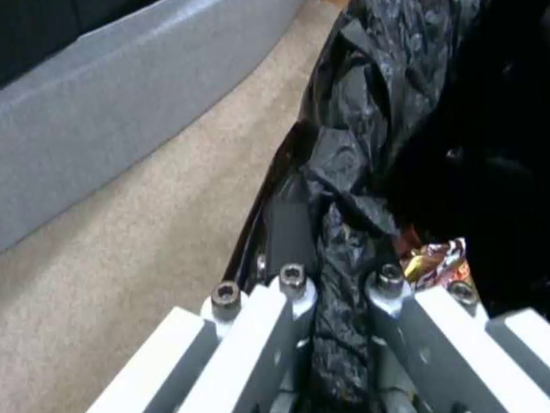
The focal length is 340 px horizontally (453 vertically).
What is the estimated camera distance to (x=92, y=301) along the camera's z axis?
0.488 m

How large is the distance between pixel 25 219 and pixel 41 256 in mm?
46

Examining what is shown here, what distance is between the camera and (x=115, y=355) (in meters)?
0.458

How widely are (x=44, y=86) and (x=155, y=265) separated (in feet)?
0.765

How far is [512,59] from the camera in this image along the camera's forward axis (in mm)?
173

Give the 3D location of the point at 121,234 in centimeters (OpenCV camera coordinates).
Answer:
(-24.5, 3.4, 54.2)

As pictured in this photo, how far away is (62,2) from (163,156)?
246mm

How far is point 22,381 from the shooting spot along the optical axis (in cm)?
43.1

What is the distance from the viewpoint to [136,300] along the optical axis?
497mm

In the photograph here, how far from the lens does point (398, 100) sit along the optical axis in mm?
136

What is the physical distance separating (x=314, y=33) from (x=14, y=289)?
757 mm

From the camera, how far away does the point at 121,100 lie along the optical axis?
20.31 inches

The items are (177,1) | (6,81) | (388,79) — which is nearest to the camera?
(388,79)

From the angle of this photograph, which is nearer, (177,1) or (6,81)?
(6,81)

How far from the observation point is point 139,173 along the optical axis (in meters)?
0.602

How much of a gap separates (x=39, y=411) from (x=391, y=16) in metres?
0.504

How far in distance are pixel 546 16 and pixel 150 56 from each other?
1.629 ft

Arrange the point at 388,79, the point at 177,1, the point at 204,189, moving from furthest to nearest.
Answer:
1. the point at 204,189
2. the point at 177,1
3. the point at 388,79

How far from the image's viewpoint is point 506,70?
176 mm

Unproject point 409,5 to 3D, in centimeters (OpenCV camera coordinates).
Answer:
(5.8, -6.5, 14.0)

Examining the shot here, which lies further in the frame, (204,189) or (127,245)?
(204,189)

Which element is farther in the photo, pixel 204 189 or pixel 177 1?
pixel 204 189

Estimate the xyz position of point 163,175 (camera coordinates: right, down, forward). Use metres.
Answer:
(-0.200, -0.042, 0.606)
